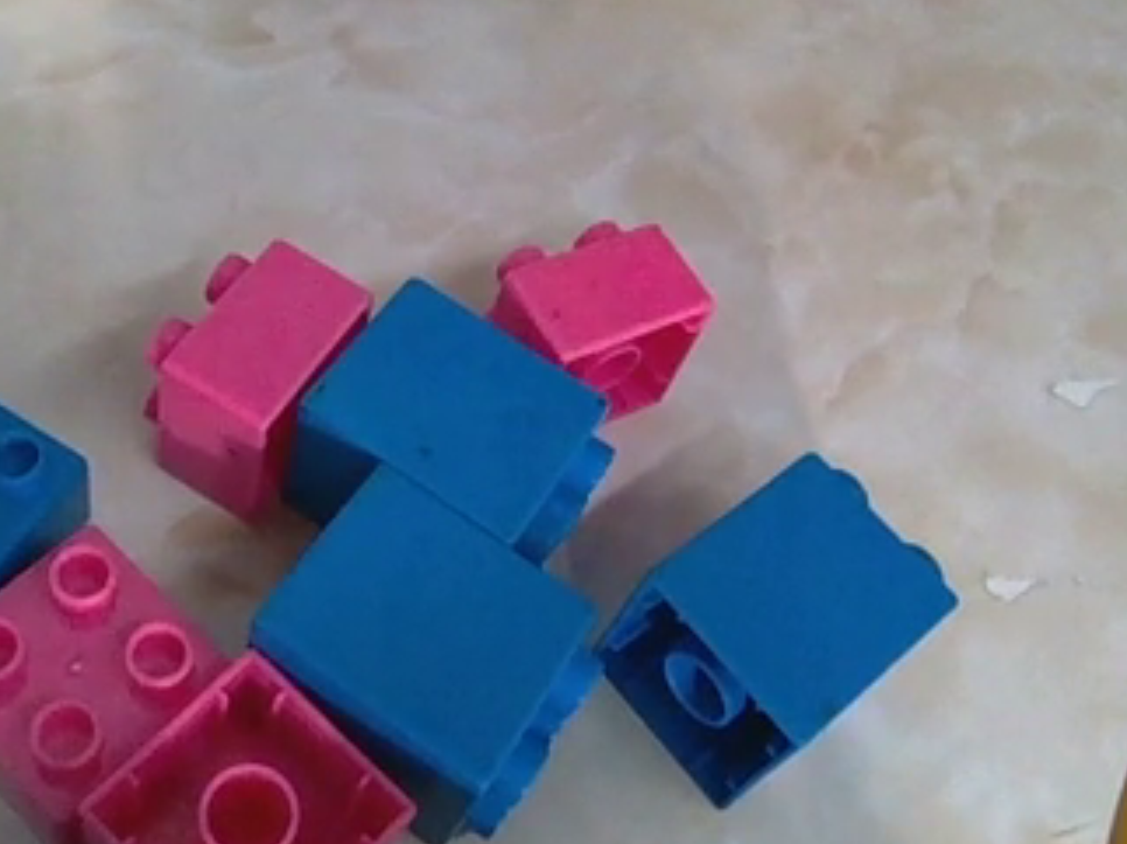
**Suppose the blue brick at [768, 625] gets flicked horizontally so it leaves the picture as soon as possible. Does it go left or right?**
right

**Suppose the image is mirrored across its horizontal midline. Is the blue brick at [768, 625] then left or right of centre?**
right

